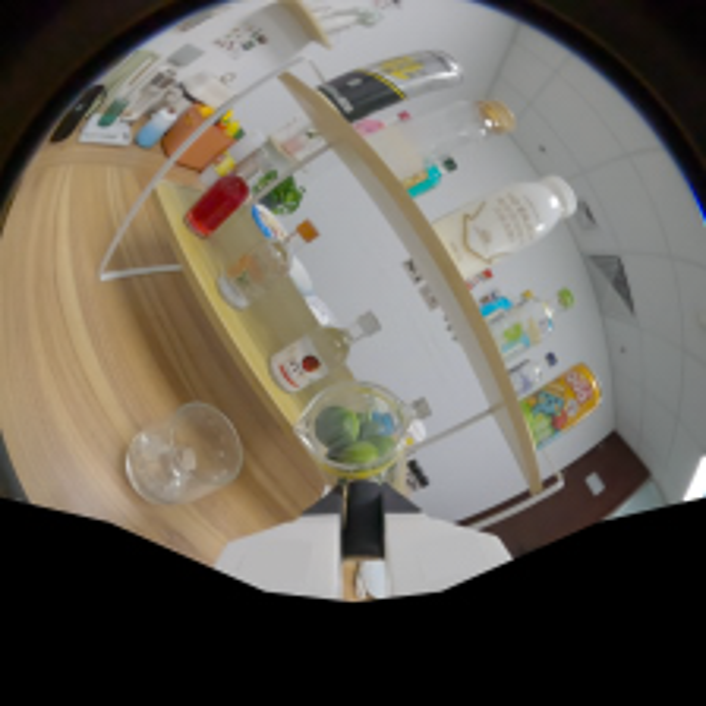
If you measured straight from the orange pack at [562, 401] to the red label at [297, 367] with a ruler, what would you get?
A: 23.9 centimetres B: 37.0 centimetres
A: 23.9 centimetres
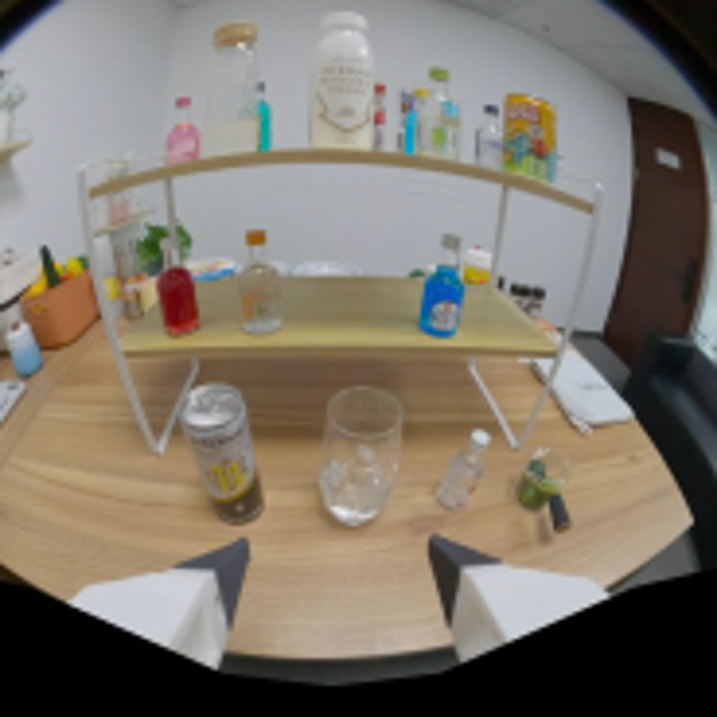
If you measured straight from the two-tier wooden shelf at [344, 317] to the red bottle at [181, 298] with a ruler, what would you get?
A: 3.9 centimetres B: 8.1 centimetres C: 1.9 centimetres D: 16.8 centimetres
D: 16.8 centimetres
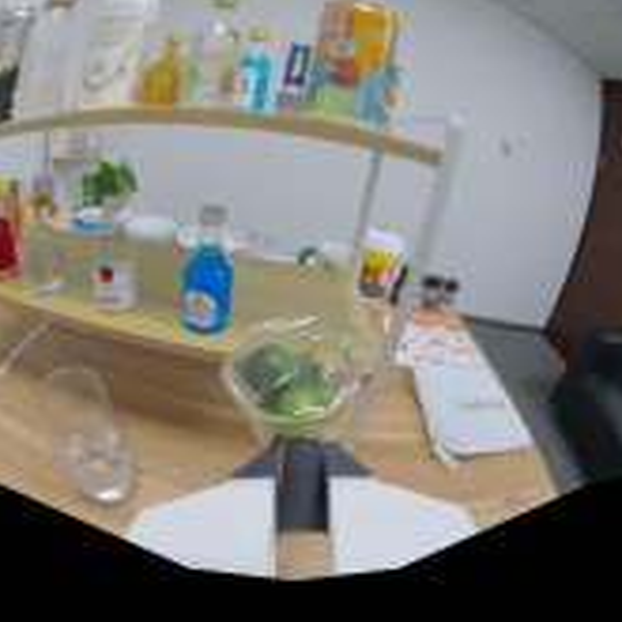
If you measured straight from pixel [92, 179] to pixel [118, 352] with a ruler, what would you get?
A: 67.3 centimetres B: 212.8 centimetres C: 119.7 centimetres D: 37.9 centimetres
C: 119.7 centimetres
